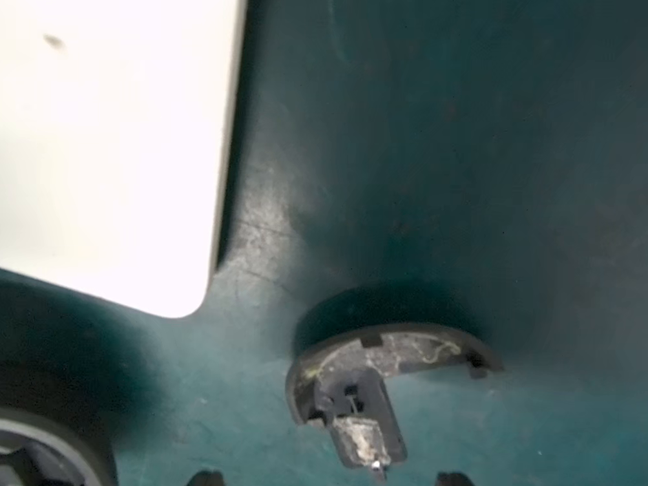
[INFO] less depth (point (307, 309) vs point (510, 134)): Point (510, 134).
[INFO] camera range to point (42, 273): 4 inches.
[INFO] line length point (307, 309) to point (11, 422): 3 inches.
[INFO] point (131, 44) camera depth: 3 inches.
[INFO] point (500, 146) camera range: 4 inches.
